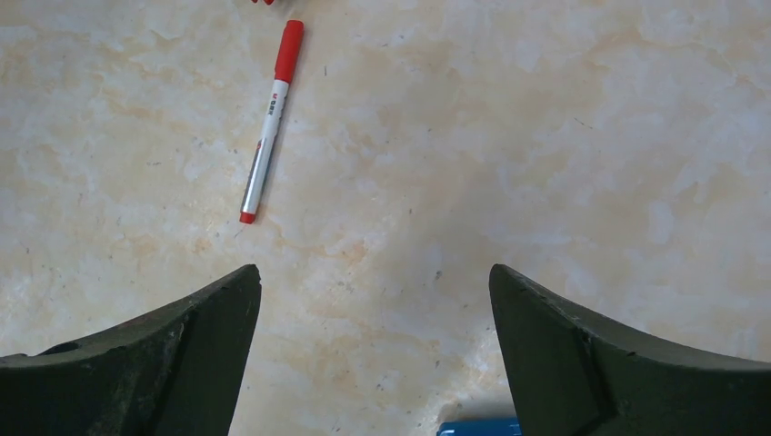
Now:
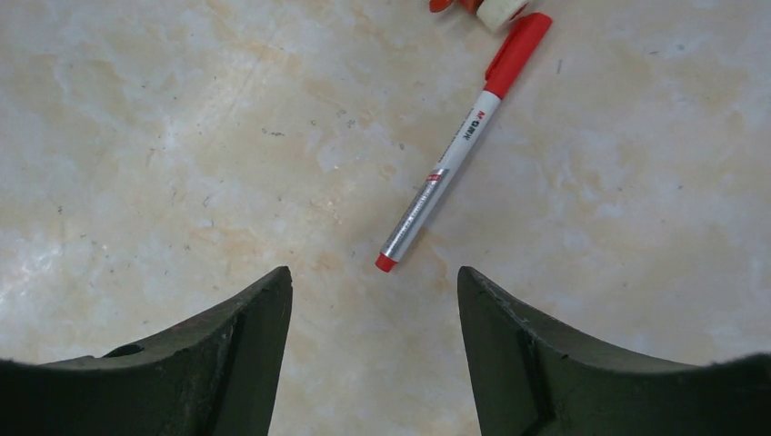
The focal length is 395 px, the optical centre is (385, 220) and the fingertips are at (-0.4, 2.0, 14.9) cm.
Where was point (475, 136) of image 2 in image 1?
[276, 112]
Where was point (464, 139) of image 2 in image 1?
[269, 115]
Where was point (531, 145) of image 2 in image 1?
[319, 128]
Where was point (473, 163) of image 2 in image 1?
[283, 148]
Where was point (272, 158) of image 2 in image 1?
[156, 181]
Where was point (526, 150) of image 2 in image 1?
[316, 132]
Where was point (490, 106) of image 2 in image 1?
[281, 88]
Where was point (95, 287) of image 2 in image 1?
[54, 301]
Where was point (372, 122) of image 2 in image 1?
[214, 140]
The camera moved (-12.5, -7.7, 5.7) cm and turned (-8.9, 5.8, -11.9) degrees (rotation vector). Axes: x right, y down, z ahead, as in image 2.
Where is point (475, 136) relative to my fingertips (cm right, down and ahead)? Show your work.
Match in image 1: (276, 112)
Lens distortion: small
Without the rotation = (276, 112) rotated by (8.9, -5.8, 11.9) degrees = (257, 11)
Disparity in x = 257 - 475 = -218 px
Pixels from centre = 257 - 385 = -128 px
Depth = (focal length * move right - pixels from centre * move ahead) / disparity = (395 * (-12.5) - (-128) * 5.7) / (-218) = (-4937.5 - (-729.6)) / (-218) = -4207.9 / (-218) = 19.3 cm
Right of the camera = (x - centre x) * depth / focal length = (475 - 385) * 19.3 / 395 = 4.4 cm
Down from the camera = (y - centre y) * depth / focal length = (136 - 220) * 19.3 / 395 = -4.1 cm
Offset = (right, down, depth) - fingertips = (4.4, -4.1, 19.3) - (-0.4, 2.0, 14.9) = (4.8, -6.1, 4.4) cm
Would the fingertips close on that exact spot? no
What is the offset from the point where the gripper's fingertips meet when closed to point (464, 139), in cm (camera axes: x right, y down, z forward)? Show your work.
Match in image 1: (269, 115)
Lens distortion: small
Without the rotation = (269, 115) rotated by (8.9, -5.8, 11.9) degrees = (249, 12)
Disparity in x = 249 - 464 = -215 px
Pixels from centre = 249 - 385 = -136 px
Depth = (focal length * move right - pixels from centre * move ahead) / disparity = (395 * (-12.5) - (-136) * 5.7) / (-215) = (-4937.5 - (-775.2)) / (-215) = -4162.3 / (-215) = 19.4 cm
Right of the camera = (x - centre x) * depth / focal length = (464 - 385) * 19.4 / 395 = 3.9 cm
Down from the camera = (y - centre y) * depth / focal length = (139 - 220) * 19.4 / 395 = -4.0 cm
Offset = (right, down, depth) - fingertips = (3.9, -4.0, 19.4) - (-0.4, 2.0, 14.9) = (4.3, -6.0, 4.5) cm
Would the fingertips close on that exact spot? no
